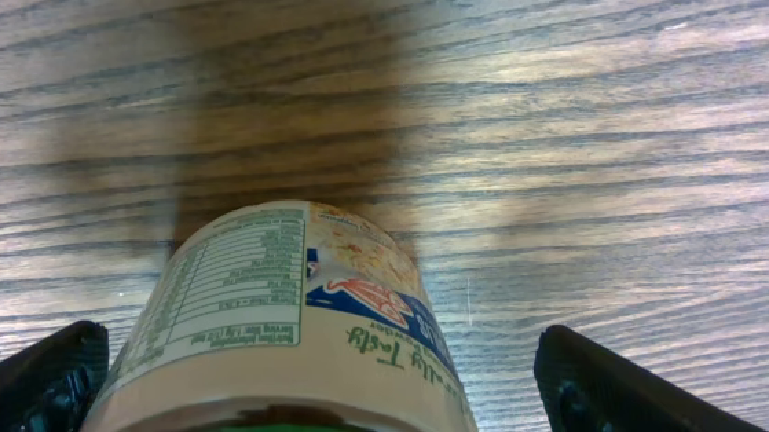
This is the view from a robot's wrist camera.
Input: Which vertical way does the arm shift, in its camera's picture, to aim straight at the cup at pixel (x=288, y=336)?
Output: up
